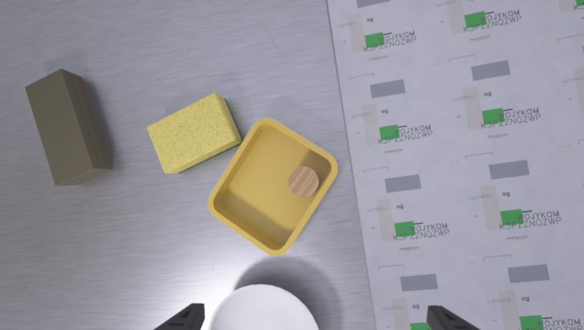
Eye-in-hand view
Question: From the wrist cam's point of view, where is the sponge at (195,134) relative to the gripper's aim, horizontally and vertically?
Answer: Shift 114 mm to the left and 49 mm up.

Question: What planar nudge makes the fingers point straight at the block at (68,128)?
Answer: Move 269 mm to the left and 53 mm up to align with the block at (68,128).

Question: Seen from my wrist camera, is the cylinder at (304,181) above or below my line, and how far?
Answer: It's 4 mm up.

